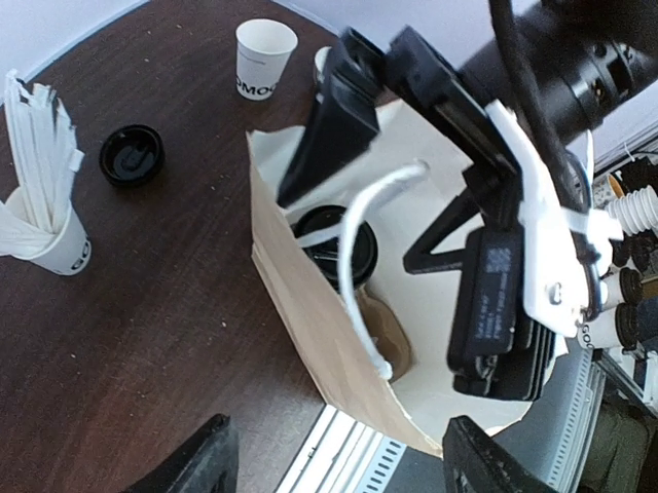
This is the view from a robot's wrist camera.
Query: Camera distance of pixel (592, 479) in metres? Tell me briefly.
Result: Close to 0.506 meters.
Query: Which of these is closer to the viewer: pixel (120, 351) or pixel (92, 40)? Tell me briefly.
Result: Pixel (120, 351) is closest.
Query: Which one is less deep in the scene, pixel (279, 468) or pixel (485, 126)? Tell me briefly.
Result: Pixel (485, 126), I think.
Query: Say whether pixel (600, 413) is located less than 0.4 meters from the camera that shot this. True or false?
Result: false
Query: How far do you reckon pixel (485, 126) is from pixel (81, 298) in metres? Tell me briefly.
Result: Roughly 0.436 meters in a straight line.
Query: is pixel (81, 298) closer than 0.6 meters to the camera
True or false?
Result: true
Query: Q: distance between pixel (279, 468) and pixel (600, 413) in metres? Tell me briefly.
Result: It's about 0.693 meters.
